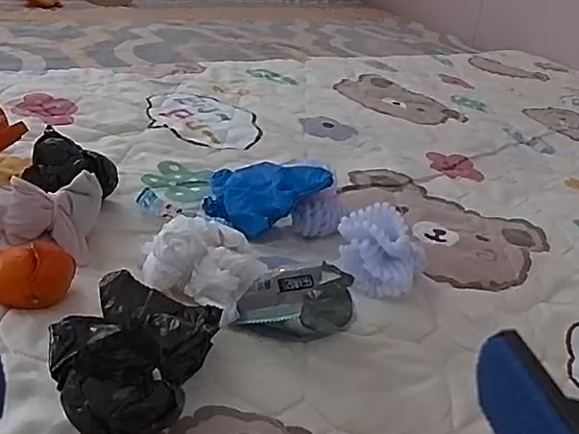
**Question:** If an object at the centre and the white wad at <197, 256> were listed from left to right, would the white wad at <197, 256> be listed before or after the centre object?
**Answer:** before

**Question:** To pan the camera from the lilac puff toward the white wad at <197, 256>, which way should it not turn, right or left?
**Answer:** right

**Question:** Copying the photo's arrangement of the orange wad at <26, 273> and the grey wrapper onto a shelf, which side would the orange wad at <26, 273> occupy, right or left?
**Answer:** left

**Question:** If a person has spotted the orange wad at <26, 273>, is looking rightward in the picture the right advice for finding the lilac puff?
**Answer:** yes

